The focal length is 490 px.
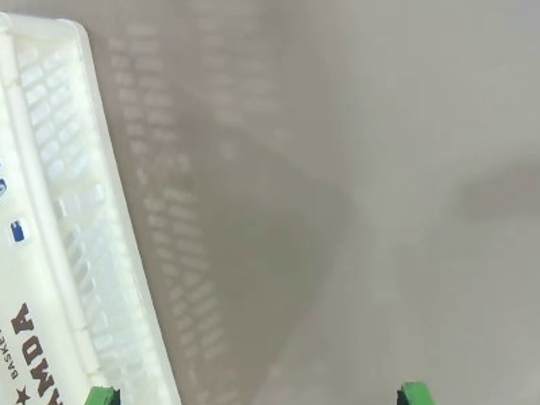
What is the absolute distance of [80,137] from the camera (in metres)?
0.275

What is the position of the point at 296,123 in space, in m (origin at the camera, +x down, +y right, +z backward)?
(-0.046, 0.016, -0.284)

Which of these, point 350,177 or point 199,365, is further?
point 199,365

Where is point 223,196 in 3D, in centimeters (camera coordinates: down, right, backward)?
(-0.4, -2.8, -30.1)

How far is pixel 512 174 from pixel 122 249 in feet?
0.807

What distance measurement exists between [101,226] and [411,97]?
0.197m

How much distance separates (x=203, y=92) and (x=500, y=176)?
0.184m

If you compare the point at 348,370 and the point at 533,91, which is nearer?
the point at 533,91

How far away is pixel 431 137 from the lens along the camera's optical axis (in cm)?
27.3

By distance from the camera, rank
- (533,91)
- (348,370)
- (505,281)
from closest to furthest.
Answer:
1. (533,91)
2. (505,281)
3. (348,370)

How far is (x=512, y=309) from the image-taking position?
11.28 inches

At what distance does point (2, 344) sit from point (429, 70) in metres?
0.261

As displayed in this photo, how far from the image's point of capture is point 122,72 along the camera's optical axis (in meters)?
0.293

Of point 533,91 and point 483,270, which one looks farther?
point 483,270

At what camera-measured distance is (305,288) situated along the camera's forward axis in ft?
1.006

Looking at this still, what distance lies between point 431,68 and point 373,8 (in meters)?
0.047

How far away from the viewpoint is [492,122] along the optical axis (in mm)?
265

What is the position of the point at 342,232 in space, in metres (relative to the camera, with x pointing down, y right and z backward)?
(0.018, 0.044, -0.295)

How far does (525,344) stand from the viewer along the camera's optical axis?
0.952ft

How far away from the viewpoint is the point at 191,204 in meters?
0.306

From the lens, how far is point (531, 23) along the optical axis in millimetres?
247

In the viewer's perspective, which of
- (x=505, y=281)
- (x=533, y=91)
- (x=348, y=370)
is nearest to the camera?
(x=533, y=91)

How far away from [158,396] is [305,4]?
0.272m
